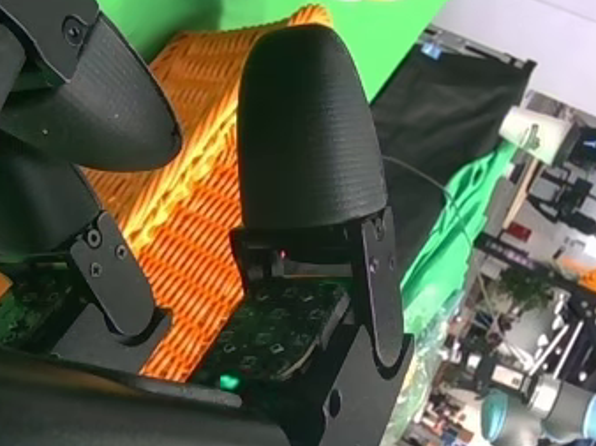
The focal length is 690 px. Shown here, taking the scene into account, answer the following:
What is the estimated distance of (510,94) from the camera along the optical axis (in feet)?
3.814

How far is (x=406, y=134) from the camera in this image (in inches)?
44.44

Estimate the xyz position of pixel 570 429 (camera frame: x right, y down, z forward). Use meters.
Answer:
(0.452, 0.342, 1.114)

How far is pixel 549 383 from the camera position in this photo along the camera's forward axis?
113.1 cm

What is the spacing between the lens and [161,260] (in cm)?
49.8

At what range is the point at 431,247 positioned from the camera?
1.089 metres

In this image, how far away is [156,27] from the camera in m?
0.428

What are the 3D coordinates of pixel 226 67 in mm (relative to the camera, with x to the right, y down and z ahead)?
(-41, -88, 401)

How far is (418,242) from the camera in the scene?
1041mm

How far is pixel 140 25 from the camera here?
1.356 feet

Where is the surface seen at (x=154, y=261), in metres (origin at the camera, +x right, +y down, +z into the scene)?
(-0.104, 0.029, 0.496)

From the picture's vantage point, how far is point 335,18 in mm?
658
